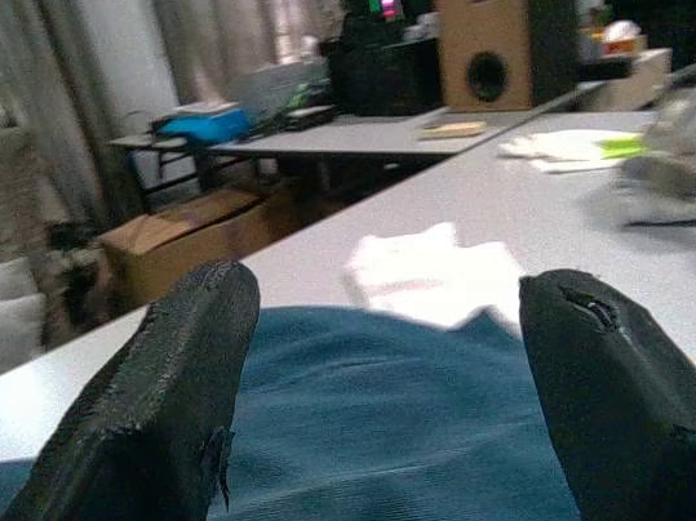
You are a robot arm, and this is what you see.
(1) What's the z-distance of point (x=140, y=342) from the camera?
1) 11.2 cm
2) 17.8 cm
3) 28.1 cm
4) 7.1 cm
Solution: 4)
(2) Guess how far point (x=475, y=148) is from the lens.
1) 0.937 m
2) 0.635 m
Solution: 1)
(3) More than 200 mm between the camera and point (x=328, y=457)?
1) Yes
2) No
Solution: 2)
